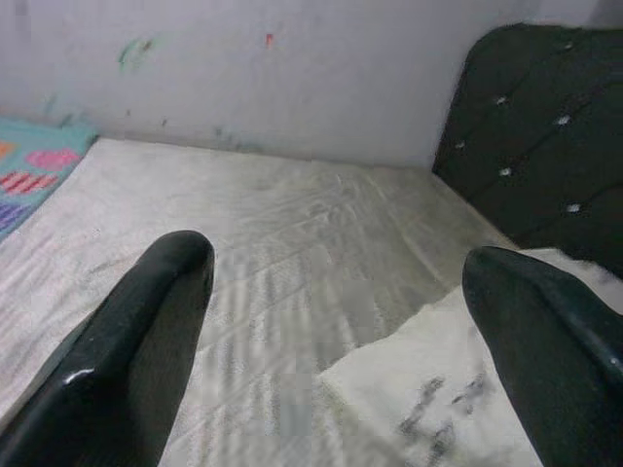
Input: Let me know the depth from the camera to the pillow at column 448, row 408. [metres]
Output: ~0.453 meters
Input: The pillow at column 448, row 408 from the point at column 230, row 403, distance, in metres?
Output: ~0.279 meters
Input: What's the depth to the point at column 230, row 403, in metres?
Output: ~0.529 meters
